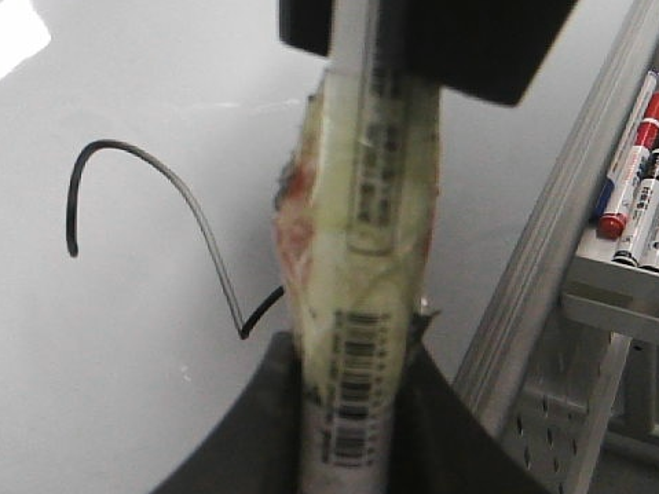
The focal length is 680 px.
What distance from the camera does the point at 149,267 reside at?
7.50 inches

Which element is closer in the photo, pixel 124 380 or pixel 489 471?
pixel 489 471

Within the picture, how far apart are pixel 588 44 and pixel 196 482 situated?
29.8cm

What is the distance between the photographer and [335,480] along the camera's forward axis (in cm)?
9.9

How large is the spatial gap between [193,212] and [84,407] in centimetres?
6.0

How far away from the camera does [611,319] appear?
0.454 m

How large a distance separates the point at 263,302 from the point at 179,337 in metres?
0.026

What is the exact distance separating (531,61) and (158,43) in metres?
0.162

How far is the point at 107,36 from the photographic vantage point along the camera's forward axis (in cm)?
20.7

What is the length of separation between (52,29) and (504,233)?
0.167 m

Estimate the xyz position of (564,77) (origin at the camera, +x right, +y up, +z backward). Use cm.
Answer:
(10.5, 7.6, -29.7)

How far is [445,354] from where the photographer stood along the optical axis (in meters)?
0.221

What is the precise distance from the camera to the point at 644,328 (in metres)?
0.446

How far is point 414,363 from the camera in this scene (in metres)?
0.101

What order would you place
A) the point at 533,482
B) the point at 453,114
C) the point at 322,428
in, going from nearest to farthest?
1. the point at 533,482
2. the point at 322,428
3. the point at 453,114

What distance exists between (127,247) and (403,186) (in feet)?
0.414

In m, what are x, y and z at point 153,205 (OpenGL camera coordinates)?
(-0.051, 0.012, -0.196)

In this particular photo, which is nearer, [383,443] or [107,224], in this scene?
[383,443]

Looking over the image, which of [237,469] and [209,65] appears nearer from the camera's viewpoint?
[237,469]

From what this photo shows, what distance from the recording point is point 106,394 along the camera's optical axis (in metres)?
0.177

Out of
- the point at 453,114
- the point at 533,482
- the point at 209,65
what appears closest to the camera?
the point at 533,482

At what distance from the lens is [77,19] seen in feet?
0.672

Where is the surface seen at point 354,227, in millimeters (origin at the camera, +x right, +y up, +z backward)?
(3, 2, -84)
